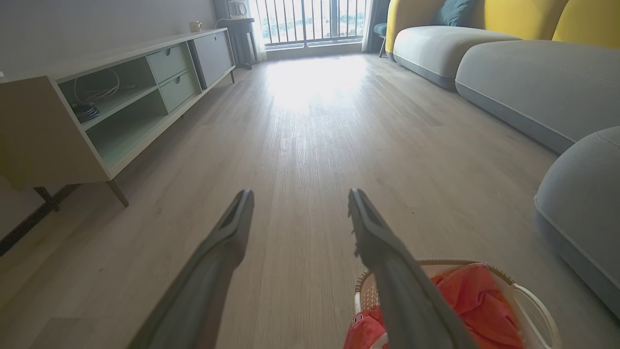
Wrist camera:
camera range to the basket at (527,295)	38 centimeters
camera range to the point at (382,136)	126 centimeters
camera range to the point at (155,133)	110 centimeters
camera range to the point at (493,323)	40 centimeters
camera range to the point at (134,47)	118 centimeters
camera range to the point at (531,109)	104 centimeters
